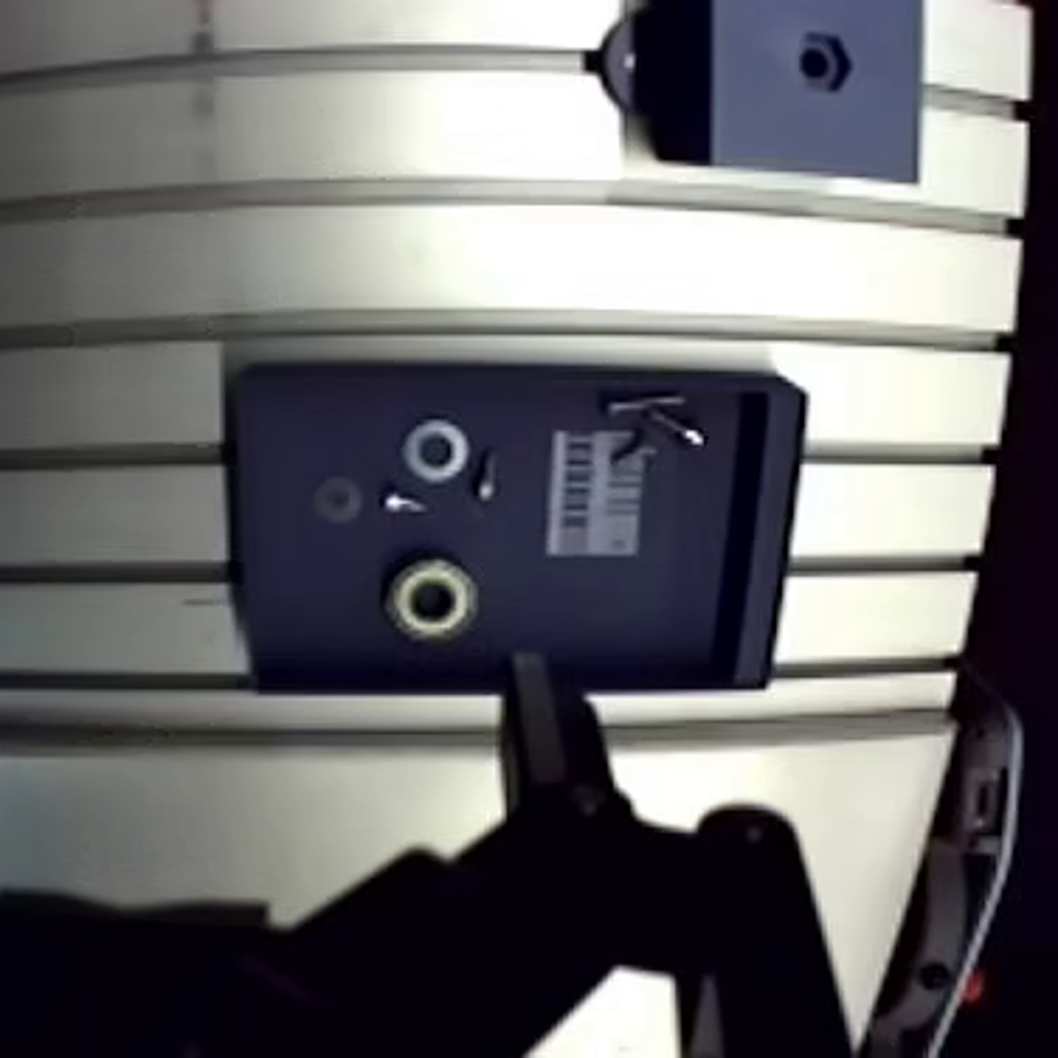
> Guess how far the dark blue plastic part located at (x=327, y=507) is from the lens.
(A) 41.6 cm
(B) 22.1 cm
A
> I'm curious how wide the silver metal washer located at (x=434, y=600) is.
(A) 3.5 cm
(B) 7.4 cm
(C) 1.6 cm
A
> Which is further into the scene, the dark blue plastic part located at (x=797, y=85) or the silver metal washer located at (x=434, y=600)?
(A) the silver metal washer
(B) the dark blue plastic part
A
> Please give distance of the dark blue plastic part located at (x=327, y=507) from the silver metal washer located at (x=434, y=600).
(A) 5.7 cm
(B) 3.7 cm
A
